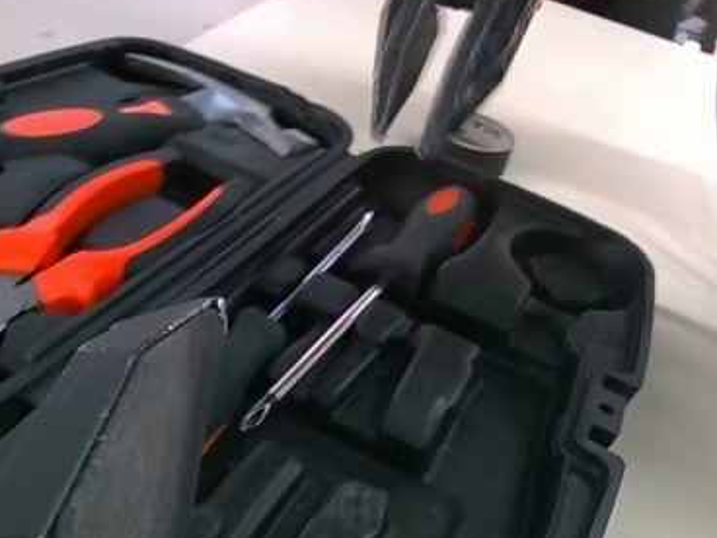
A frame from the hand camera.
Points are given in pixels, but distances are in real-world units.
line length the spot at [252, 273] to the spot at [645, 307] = 144 millimeters
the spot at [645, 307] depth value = 280 millimeters
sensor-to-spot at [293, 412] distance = 229 millimeters
